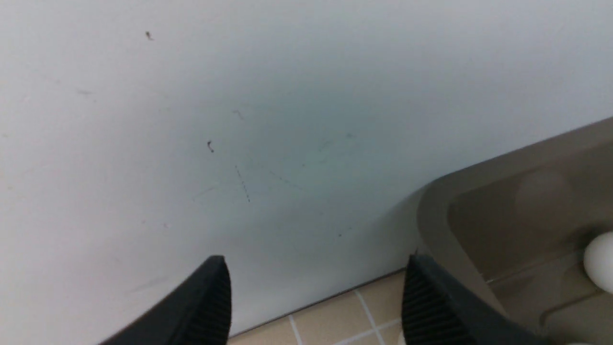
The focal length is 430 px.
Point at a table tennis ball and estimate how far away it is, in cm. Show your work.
Position in the image: (599, 250)
Endpoints: (598, 236), (598, 286)
Apparent size = 286 - 236 = 50 px
Physical size ≈ 3.2 cm
Depth = focal length · physical size / apparent size = 430 · 3.2 / 50 = 27.5 cm
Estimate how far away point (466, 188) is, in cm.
22.4
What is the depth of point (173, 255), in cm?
20.0
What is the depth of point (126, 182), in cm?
15.9
